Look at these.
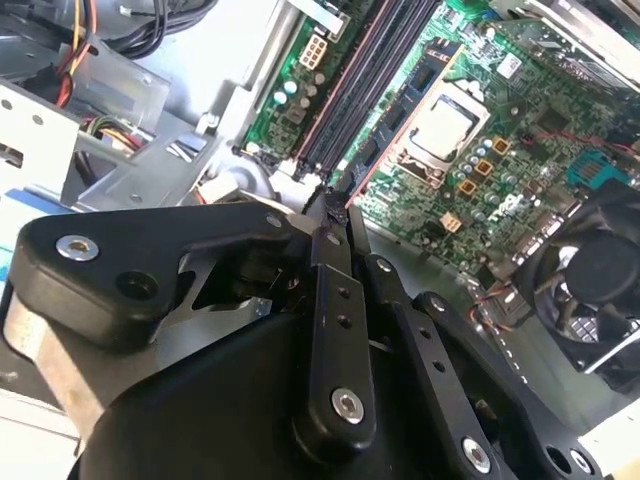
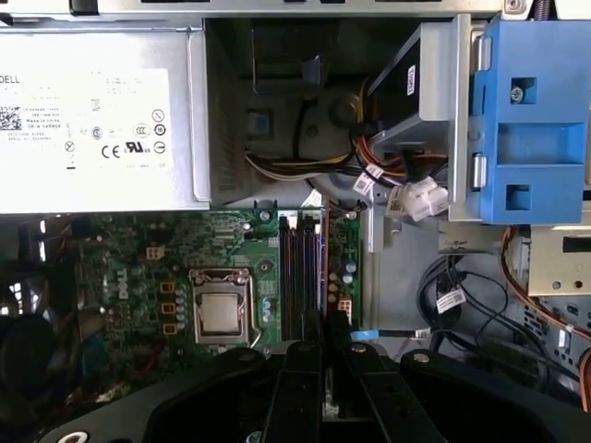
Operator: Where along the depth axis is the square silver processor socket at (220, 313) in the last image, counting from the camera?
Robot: 310 mm
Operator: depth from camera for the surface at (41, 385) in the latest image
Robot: 226 mm
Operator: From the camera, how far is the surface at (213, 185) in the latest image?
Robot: 167 mm
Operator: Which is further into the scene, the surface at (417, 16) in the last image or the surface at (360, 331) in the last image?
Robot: the surface at (360, 331) in the last image
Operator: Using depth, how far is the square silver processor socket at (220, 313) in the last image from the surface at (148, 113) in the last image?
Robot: 196 mm
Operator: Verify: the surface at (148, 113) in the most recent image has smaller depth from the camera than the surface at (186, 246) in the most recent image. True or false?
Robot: true
